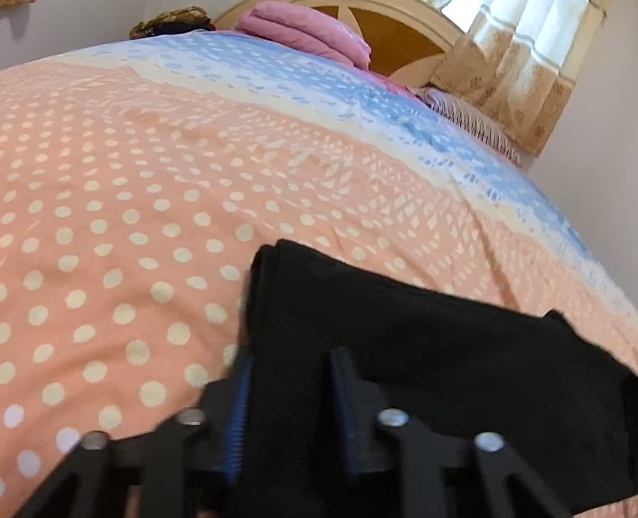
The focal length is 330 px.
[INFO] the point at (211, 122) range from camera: 0.277 m.
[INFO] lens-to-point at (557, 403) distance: 0.152 m.
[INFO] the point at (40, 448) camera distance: 0.062 m.
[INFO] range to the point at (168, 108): 0.269 m.
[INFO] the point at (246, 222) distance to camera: 0.187 m.
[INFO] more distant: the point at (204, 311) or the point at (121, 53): The point at (121, 53).
